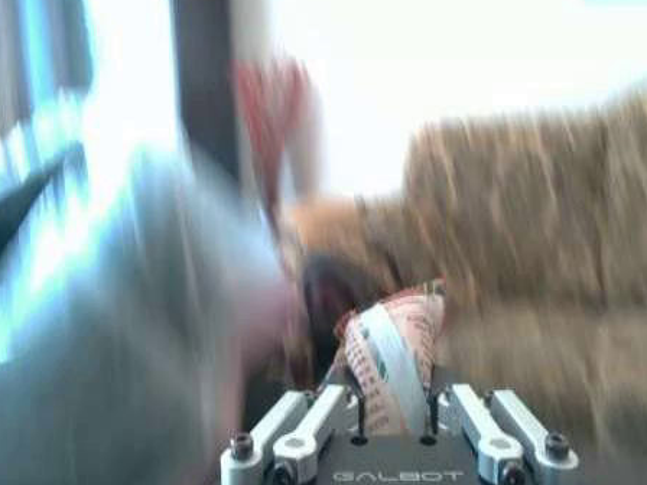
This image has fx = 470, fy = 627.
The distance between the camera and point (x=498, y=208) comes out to 35.1 inches.
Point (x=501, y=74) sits 43.3 inches from the camera.
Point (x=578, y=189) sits 32.1 inches from the camera.
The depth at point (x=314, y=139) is 58.3 inches.
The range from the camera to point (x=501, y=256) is 34.7 inches.
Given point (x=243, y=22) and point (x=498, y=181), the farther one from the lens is point (x=243, y=22).
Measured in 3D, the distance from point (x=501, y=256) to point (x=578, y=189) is 6.4 inches.
